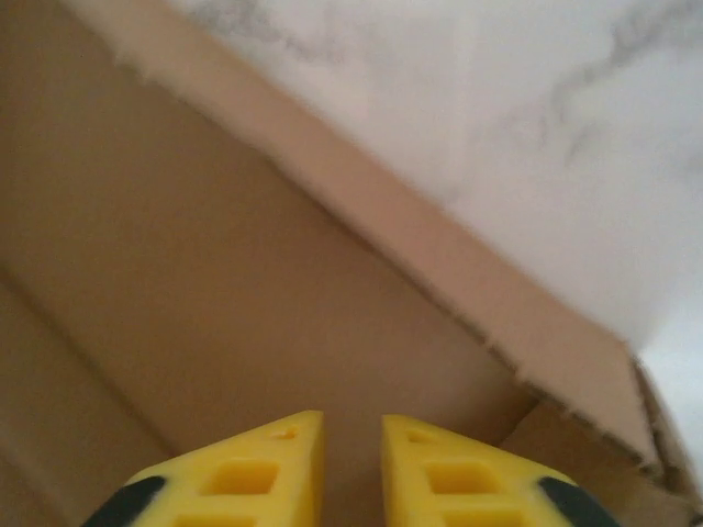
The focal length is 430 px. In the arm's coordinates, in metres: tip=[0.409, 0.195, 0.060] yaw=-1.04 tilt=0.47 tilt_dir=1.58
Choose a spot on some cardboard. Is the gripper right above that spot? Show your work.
Cardboard: at (191, 299)
Going straight down, the gripper lands at: (416, 353)
Gap right in the picture: about -0.091 m
Gap up in the picture: about 0.007 m
Picture right, in the arm's axes = (cos(yaw), sin(yaw)) = (cos(-1.04), sin(-1.04)) = (0.506, -0.862)
Picture up, in the arm's axes = (-sin(yaw), cos(yaw)) = (0.862, 0.506)
Move = gap right * picture right + gap up * picture up = -0.091 * (0.506, -0.862) + 0.007 * (0.862, 0.506) = (-0.040, 0.082) m
Target = tip + move = (0.409, 0.195) + (-0.040, 0.082) = (0.369, 0.277) m
Length of the move = sqrt((-0.040)^2 + 0.082^2) = 0.091 m
Lined up (within 0.02 m)? 0.091 >= 0.02, so no
